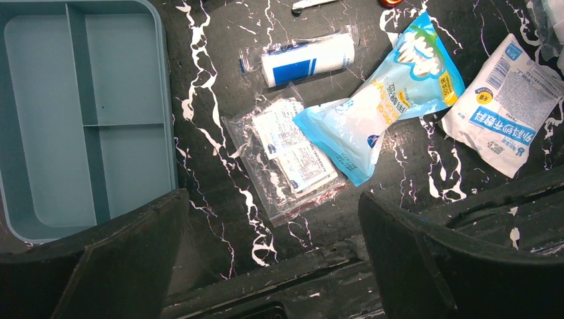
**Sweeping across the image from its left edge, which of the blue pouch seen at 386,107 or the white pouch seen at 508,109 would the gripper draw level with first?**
the blue pouch

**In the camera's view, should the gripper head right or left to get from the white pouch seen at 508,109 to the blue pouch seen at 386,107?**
left

